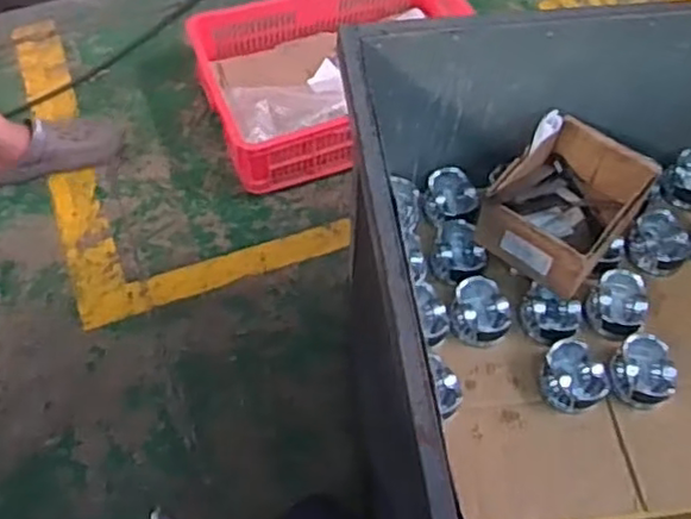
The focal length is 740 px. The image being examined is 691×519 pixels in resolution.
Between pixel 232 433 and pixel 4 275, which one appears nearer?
pixel 232 433

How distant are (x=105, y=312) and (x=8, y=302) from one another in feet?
0.593

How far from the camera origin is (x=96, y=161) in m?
1.559

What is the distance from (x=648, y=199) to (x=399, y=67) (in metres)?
0.427

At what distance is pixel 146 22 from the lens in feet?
5.873

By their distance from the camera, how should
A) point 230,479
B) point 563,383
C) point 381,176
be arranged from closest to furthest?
point 381,176
point 563,383
point 230,479

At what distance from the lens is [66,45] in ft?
5.737

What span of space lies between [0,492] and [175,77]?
0.960 metres

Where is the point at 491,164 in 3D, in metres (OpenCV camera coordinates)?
(0.208, -0.134, 1.048)

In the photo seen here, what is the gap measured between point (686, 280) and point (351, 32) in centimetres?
65.5

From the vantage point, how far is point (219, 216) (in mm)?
1507

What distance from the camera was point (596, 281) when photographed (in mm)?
966

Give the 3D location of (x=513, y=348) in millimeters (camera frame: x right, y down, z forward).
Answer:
(215, 113, 944)

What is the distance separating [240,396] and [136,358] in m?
0.200

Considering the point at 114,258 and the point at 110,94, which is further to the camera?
the point at 110,94

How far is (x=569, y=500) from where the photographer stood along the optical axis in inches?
33.72

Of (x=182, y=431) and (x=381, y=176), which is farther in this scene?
(x=182, y=431)

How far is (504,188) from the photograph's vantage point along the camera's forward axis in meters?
0.925

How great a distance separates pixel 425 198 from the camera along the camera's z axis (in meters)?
1.052

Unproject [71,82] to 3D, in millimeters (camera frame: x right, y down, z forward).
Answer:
(-631, -407, 1701)

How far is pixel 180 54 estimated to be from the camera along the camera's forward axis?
1.734 m

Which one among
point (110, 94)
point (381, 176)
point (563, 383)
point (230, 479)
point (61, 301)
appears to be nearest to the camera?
point (381, 176)

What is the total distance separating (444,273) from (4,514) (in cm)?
78.8
